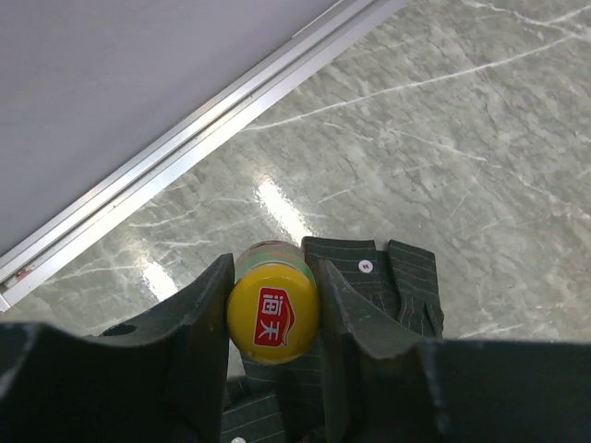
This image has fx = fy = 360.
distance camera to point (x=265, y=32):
31.3 cm.
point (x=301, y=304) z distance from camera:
11.4 cm.
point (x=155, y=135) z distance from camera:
32.6 cm.
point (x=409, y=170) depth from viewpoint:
32.2 cm.
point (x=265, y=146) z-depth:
31.6 cm.
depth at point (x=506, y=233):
32.4 cm.
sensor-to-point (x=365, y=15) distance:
33.7 cm.
